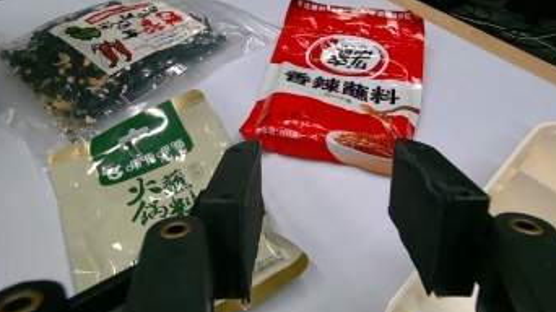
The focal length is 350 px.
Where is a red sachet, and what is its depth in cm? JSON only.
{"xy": [343, 80], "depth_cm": 35.2}
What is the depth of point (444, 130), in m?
0.32
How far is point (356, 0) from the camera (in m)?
0.48
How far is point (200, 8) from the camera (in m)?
0.42
